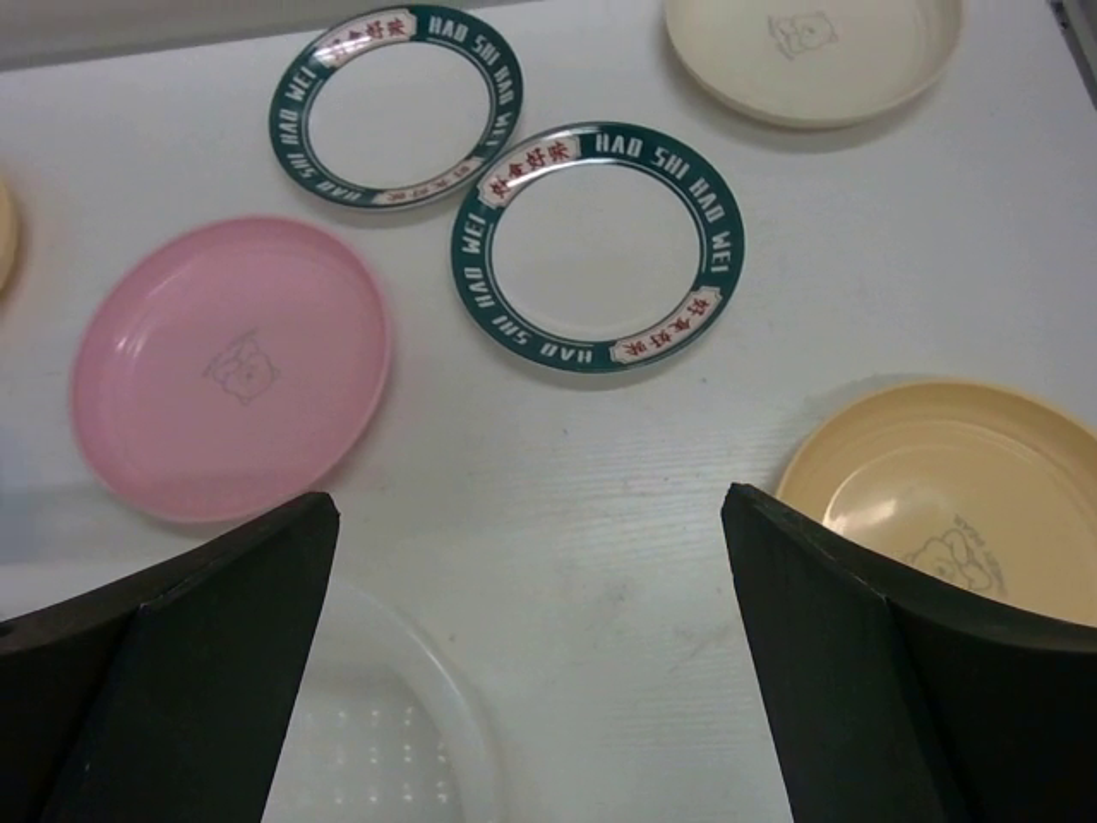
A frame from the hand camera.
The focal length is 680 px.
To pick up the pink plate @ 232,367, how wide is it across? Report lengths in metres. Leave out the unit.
0.196
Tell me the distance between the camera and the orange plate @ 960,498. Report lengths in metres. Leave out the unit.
0.360
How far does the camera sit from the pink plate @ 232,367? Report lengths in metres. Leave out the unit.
0.421
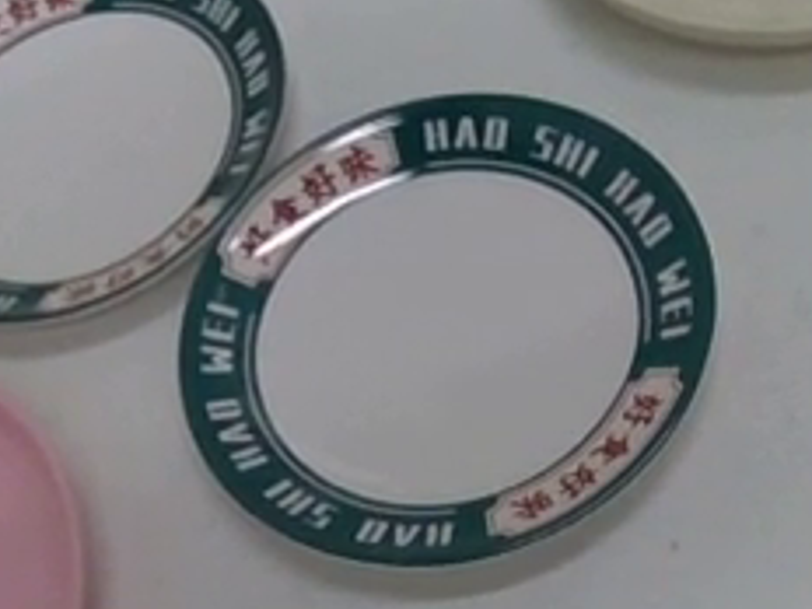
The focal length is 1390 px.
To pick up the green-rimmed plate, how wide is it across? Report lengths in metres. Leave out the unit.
0.178
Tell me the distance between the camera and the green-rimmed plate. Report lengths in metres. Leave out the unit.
0.467
